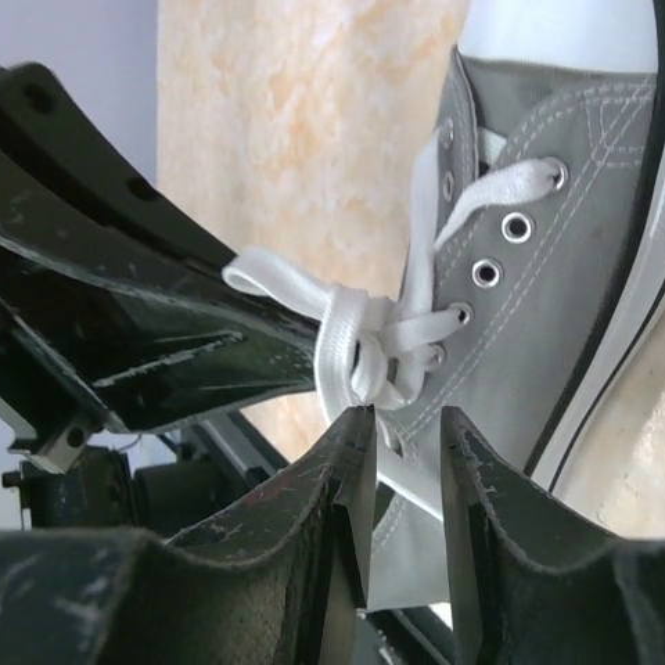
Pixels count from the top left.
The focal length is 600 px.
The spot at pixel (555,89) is 4 centimeters above the table.
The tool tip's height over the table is 8 centimeters.
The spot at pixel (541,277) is 4 centimeters above the table.
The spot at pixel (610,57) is 4 centimeters above the table.
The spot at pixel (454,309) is 5 centimeters above the table.
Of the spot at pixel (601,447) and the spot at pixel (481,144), the spot at pixel (481,144) is higher.
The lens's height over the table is 17 centimeters.
